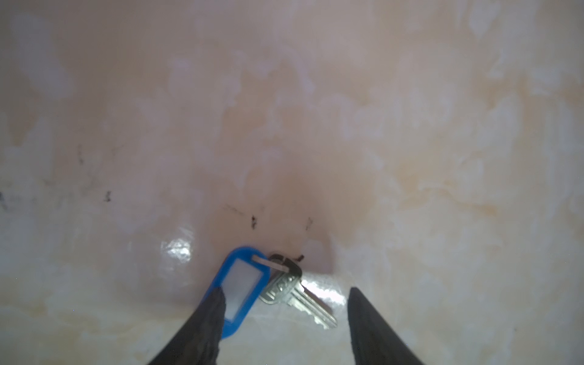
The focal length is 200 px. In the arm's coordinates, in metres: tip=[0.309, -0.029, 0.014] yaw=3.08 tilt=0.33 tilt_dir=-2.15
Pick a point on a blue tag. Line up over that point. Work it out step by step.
Blue tag: at (242, 278)
Spot straight below the gripper: (279, 288)
Offset right in the image ≈ -0.019 m
Offset up in the image ≈ 0.008 m
Image right, in the arm's axes = (cos(yaw), sin(yaw)) = (cos(3.08), sin(3.08)) = (-0.998, 0.062)
Image up, in the arm's axes = (-sin(yaw), cos(yaw)) = (-0.062, -0.998)
Move = offset right · image right + offset up · image up = -0.019 · (-0.998, 0.062) + 0.008 · (-0.062, -0.998) = (0.018, -0.009) m
Target = tip + move = (0.309, -0.029) + (0.018, -0.009) = (0.327, -0.038) m
Distance to move = √(0.018² + (-0.009)²) = 0.02012 m
Already lined up (within 0.02 m)? 0.02012 ≥ 0.02, so no
